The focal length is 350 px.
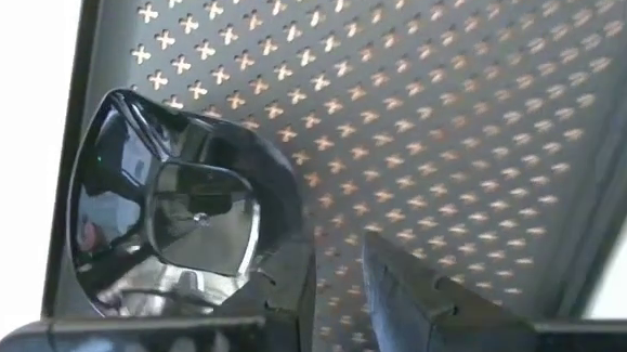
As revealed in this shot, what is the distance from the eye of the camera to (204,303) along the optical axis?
0.506 feet

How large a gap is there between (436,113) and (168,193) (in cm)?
12.1

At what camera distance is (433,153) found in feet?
0.521

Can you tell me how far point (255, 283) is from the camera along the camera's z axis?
7.0cm

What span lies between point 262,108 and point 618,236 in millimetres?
187

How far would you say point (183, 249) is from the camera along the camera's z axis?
6.00 inches

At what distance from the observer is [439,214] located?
164mm

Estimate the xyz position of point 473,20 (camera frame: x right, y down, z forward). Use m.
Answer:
(0.068, -0.066, 0.150)

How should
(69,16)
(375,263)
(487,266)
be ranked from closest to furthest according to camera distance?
1. (375,263)
2. (69,16)
3. (487,266)

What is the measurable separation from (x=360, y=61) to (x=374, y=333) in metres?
0.129

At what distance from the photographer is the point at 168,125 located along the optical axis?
5.54 inches

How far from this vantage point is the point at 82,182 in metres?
0.142

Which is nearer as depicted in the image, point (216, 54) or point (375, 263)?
point (375, 263)

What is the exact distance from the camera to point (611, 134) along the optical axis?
16.5 cm

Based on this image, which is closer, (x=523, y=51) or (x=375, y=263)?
(x=375, y=263)

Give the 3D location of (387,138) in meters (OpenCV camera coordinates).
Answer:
(0.032, -0.017, 0.156)

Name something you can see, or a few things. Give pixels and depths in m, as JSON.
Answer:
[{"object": "mini plate", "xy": [179, 219], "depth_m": 0.150}]

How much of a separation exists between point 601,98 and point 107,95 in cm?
21.6
